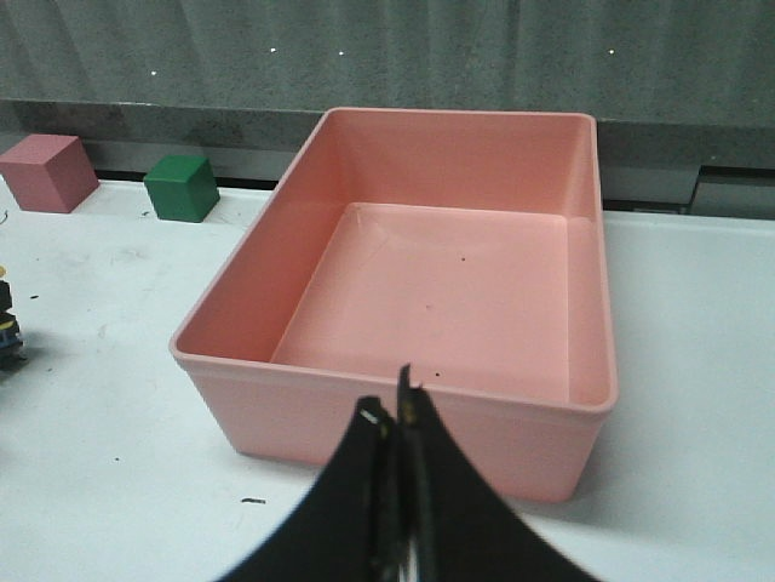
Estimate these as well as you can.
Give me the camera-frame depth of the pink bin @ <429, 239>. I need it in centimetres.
56.0 centimetres.
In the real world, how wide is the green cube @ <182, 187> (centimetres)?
6.7 centimetres.
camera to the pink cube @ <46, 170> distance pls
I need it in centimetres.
60.9 centimetres.
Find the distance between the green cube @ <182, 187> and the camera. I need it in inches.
23.1 inches.
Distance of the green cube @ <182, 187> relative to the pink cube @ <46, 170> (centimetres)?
14.7 centimetres.
